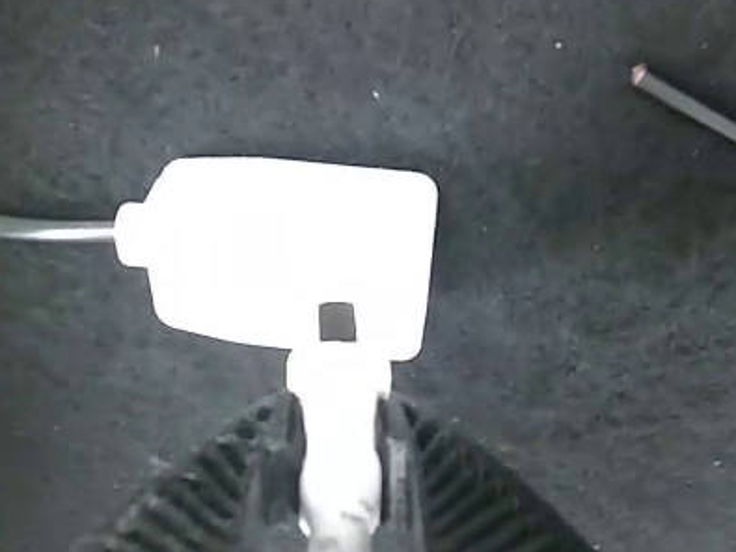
Prompt: Give the 3D distance separating the white two-prong plug at 338,474 and the spot at pixel 649,433.
A) 6.1 centimeters B) 9.1 centimeters C) 19.8 centimeters D) 13.4 centimeters
Response: B

Prompt: What distance separates the spot at pixel 531,549 from the camera?
A) 9.6 centimeters B) 18.1 centimeters
Response: A

Prompt: depth from camera for the spot at pixel 28,170
A) 3.9 centimeters B) 7.8 centimeters C) 15.5 centimeters D) 2.0 centimeters
Response: C

Prompt: For the white two-prong plug at 338,474 and the white outlet socket at 295,252, whose distance to the camera is larger?
A) the white two-prong plug B) the white outlet socket
Response: B

Prompt: What's the distance from my viewpoint to the spot at pixel 701,217?
A) 9.3 centimeters B) 14.9 centimeters
Response: B

Prompt: Please verify whether the lens is less than 10 centimeters from the spot at pixel 626,327.
A) No B) Yes
Response: A

